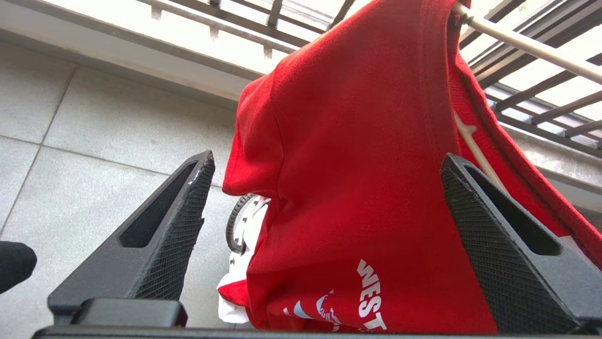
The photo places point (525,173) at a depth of 13.0cm.
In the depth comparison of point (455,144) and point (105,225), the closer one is point (455,144).
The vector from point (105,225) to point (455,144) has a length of 86.0cm.
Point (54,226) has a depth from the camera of 73.7cm.
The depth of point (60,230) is 74.0cm.
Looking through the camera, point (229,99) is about 80.9cm away.
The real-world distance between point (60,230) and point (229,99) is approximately 52.4cm.
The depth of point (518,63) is 69.0cm.
